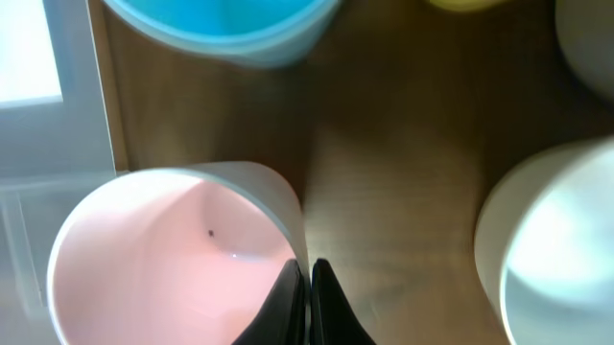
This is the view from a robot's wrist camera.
What depth would a depth sensor at the camera report for the surface at x=557, y=195 (mm)? Tell me briefly.
Estimated at 159 millimetres.
How far do you reckon the surface at x=133, y=297 is from the surface at x=400, y=250 (mm)? Tell me briefly.
My estimate is 128 millimetres.
From where the camera stands, is the surface at x=583, y=141 or the surface at x=133, y=297 closer? Tell me briefly.
The surface at x=133, y=297, I think.
Guess how far the surface at x=509, y=100 is from the lens. I need it in mm. Tell me briefly.
Depth: 154 millimetres.
Need depth of the surface at x=377, y=221 from the camera. I need it in mm. Tell me briefly.
I'd say 166 millimetres.
How far off is the surface at x=400, y=250 from whoever took this picture (mm)? Tell me briefly.
168 millimetres.
Please report the distance between the lens and the surface at x=30, y=101. I need it in mm. Tell me briefly.
That's 159 millimetres.
